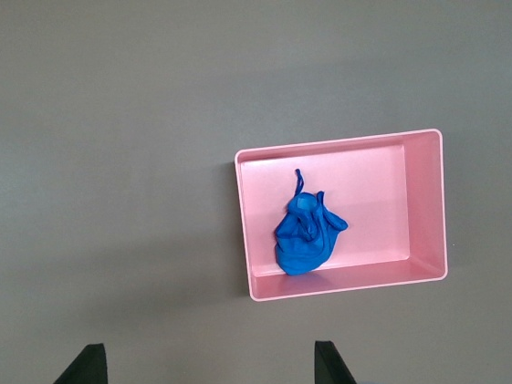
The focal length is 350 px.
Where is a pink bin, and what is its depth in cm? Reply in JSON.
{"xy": [423, 209], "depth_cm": 59.6}
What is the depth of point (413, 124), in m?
0.630
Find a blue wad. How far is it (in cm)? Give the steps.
Location: (305, 237)
Opposite edges: (295, 275), (323, 193)
Size in the image = √((323 - 295)² + (275 - 193)²) = 87 px
Real size ≈ 15.5 cm
Distance from the camera = focal length · real size / size in the image = 350 · 15.5 / 87 = 62.4 cm
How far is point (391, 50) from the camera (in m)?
0.613
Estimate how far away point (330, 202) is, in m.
0.642
